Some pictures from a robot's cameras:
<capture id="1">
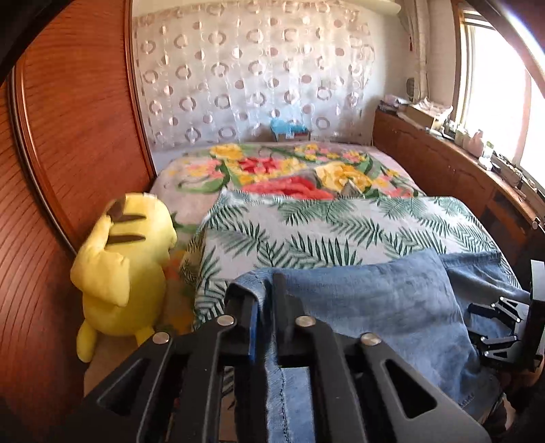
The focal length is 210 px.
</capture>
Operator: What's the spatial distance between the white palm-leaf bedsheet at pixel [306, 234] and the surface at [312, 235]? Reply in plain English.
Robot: roughly 1.0 cm
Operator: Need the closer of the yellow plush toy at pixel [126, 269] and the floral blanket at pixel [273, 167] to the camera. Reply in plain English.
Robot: Looks like the yellow plush toy.
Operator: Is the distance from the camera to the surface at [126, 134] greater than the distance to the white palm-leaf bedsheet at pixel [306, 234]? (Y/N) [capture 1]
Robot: Y.
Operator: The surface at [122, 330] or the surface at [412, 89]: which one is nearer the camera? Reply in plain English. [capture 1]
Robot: The surface at [122, 330].
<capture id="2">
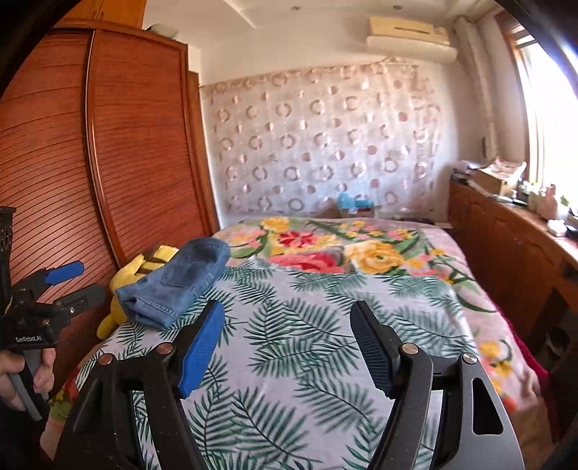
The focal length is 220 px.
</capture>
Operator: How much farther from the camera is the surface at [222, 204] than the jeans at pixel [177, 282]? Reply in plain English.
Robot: My estimate is 187.4 cm.
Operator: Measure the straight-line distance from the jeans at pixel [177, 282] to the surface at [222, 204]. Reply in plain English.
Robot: My estimate is 200.2 cm.
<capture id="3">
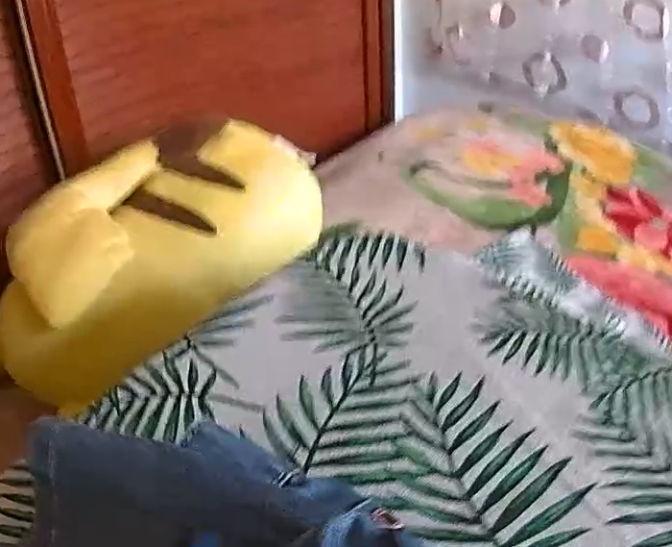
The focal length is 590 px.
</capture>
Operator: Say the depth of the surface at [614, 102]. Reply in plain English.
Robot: Around 169.6 cm.
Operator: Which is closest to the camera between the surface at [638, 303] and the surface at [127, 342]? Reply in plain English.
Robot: That would be the surface at [127, 342].
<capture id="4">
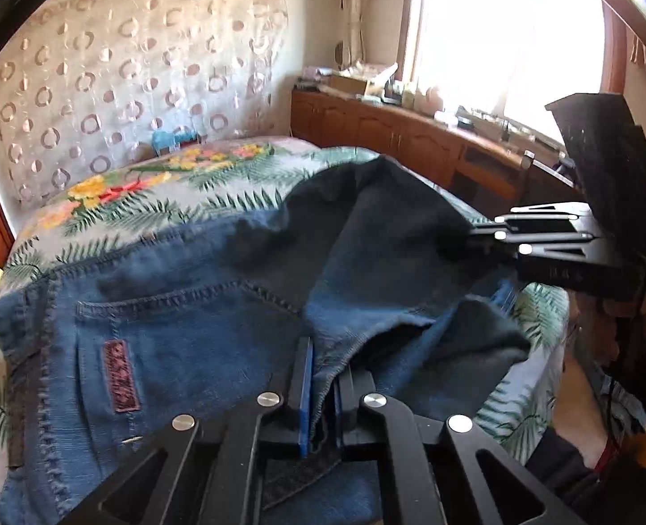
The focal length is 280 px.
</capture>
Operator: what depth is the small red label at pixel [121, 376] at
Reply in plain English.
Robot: About 11.2 cm.
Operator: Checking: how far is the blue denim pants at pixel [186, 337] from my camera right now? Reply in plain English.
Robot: Roughly 14.5 cm.
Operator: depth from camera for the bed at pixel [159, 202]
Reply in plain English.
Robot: Maybe 29.4 cm.
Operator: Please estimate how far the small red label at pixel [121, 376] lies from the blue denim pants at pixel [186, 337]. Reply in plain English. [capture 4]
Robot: approx 4.8 cm
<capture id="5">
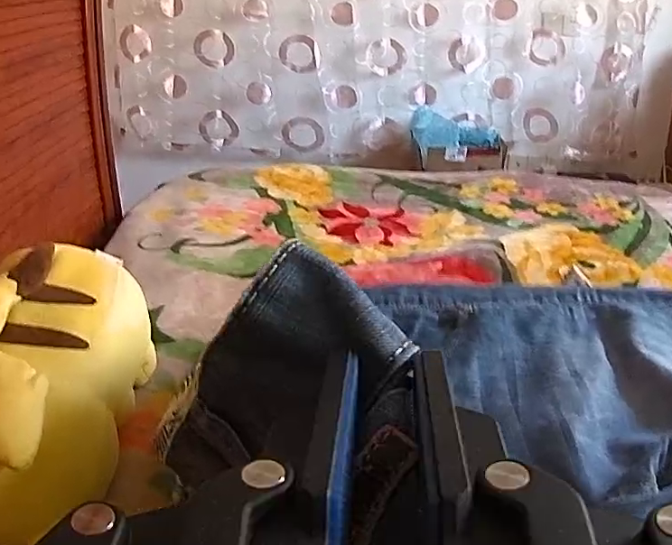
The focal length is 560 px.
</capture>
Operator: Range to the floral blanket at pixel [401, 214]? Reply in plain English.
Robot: The depth is 116.5 cm.
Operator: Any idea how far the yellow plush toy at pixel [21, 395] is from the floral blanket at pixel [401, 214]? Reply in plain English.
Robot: Roughly 88.5 cm.
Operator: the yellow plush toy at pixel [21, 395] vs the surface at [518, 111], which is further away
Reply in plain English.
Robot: My answer is the surface at [518, 111].
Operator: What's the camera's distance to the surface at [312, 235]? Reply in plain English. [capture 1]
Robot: That's 31.2 cm.
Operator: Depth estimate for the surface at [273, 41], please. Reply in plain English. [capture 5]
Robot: It's roughly 183.3 cm from the lens.
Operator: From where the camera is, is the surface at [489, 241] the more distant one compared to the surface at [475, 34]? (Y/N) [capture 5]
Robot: N.
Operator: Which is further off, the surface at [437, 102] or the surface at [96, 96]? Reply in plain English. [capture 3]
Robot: The surface at [437, 102], by depth.
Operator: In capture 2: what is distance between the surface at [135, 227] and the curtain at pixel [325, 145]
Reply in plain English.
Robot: It comes to 161.1 cm.
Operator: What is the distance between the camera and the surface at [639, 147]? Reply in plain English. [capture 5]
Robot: I'd say 199.1 cm.
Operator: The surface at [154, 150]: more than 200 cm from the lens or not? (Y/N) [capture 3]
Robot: N.
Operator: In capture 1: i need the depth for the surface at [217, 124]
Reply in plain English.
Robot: Its depth is about 165.7 cm.
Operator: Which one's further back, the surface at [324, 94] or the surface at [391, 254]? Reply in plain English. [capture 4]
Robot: The surface at [324, 94] sits farther back.
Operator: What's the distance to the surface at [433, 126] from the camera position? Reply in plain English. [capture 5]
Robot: Its depth is about 192.2 cm.
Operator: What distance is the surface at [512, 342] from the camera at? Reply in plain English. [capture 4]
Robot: Maybe 14.0 cm.
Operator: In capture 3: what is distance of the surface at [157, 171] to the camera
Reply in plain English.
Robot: Depth: 60.9 cm.
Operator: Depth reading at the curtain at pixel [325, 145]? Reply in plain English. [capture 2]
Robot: The camera is 178.7 cm from the curtain at pixel [325, 145].
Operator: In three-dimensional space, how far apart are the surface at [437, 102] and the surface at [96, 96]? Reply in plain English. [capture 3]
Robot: 162.3 cm
